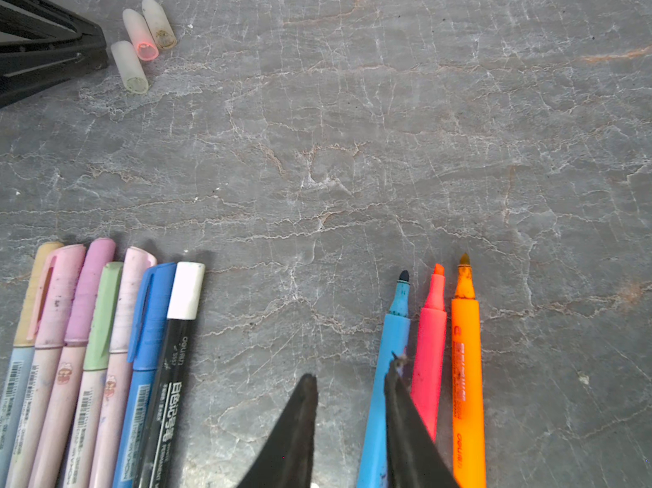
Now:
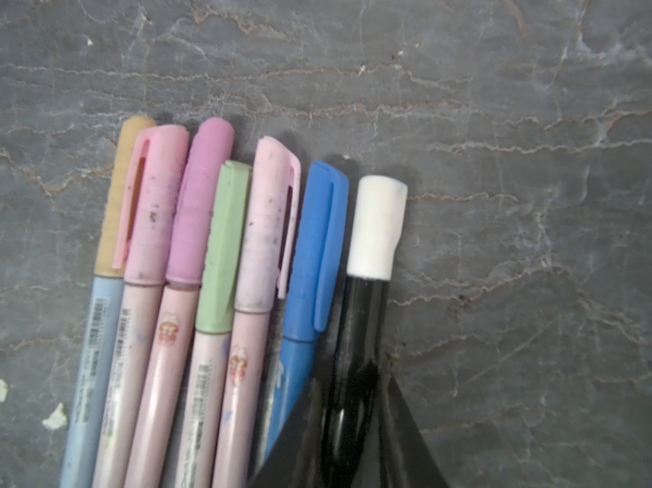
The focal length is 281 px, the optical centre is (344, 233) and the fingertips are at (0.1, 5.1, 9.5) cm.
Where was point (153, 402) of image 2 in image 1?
[53, 422]
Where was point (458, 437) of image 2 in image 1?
[250, 407]
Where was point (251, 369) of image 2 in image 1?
[119, 388]
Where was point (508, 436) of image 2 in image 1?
[277, 400]
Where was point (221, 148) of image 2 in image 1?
[104, 256]
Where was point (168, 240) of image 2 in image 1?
[67, 316]
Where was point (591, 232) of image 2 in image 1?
[317, 277]
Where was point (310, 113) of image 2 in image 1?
[165, 227]
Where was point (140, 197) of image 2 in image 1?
[48, 292]
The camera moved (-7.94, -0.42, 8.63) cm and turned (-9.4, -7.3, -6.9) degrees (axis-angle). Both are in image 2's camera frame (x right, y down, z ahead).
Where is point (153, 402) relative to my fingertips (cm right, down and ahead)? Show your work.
Same point in image 1: (53, 422)
Lens distortion: small, but non-square pixels can throw off triangulation
Depth ~ 9.8 cm
Right of the camera ~ -6.7 cm
Down from the camera ~ 5.6 cm
From the fingertips = (right, down, depth) - fingertips = (-6.7, 5.6, 9.8) - (0.1, 5.1, 9.5) = (-6.8, 0.5, 0.3) cm
Between the fingers? no
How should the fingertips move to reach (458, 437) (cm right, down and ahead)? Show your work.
Same point in image 1: (250, 407)
Lens distortion: small
With the camera's turn undone = (250, 407) rotated by (9.4, 7.3, 6.9) degrees = (279, 335)
Parallax in x = 279 - 458 = -179 px
Pixels from centre = 279 - 344 = -65 px
Depth = (focal length * move right - pixels from centre * move ahead) / parallax = (281 * (-7.94) - (-65) * 8.63) / (-179) = (-2231.14 - (-560.95)) / (-179) = -1670.19 / (-179) = 9.3 cm
Right of the camera ~ 3.8 cm
Down from the camera ~ 6.3 cm
From the fingertips = (right, down, depth) - fingertips = (3.8, 6.3, 9.3) - (0.1, 5.1, 9.5) = (3.7, 1.2, -0.2) cm
Between the fingers? maybe
